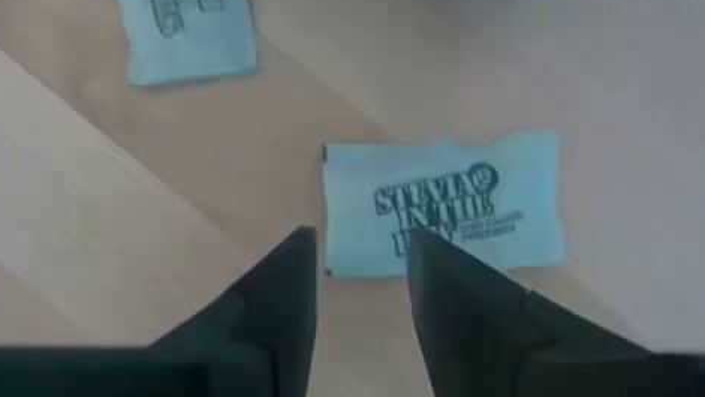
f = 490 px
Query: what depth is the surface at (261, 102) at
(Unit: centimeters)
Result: The camera is 12.5 centimeters from the surface at (261, 102).
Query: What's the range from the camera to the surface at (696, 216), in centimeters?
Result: Looks like 12.7 centimeters.
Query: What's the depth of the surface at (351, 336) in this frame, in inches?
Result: Roughly 4.9 inches.
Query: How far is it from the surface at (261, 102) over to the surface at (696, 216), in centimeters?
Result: Around 11.3 centimeters, point to point.
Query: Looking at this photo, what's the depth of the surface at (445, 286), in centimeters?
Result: Depth: 8.4 centimeters.
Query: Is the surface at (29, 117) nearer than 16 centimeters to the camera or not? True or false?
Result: True.
